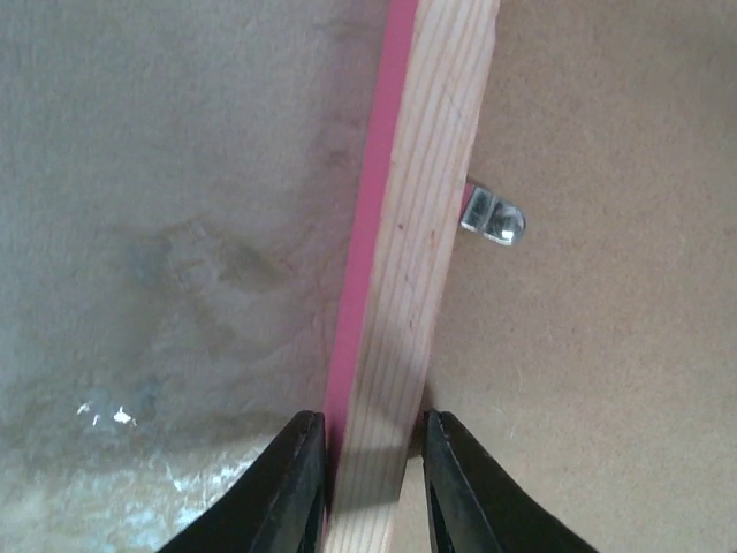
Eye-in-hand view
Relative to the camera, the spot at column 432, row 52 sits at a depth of 2.9 inches.
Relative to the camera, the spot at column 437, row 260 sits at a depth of 3.3 inches.
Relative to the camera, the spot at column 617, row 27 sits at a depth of 3.5 inches.
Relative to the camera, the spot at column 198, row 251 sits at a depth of 3.5 inches.
